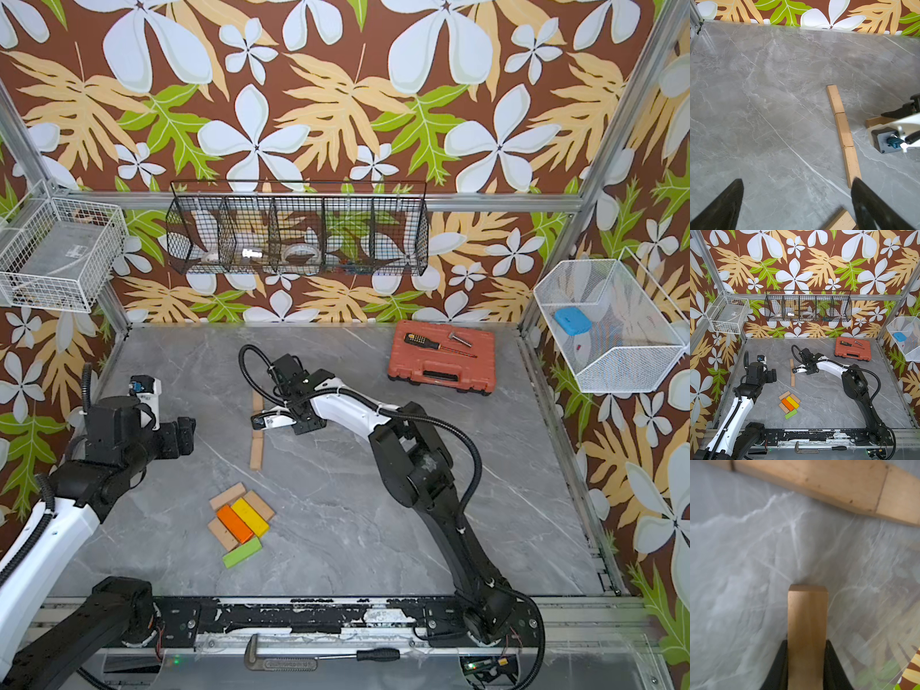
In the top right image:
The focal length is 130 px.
1. Looking at this frame, how far are the fingertips from the column seen at (843, 135)? (Unit: mm)
221 mm.
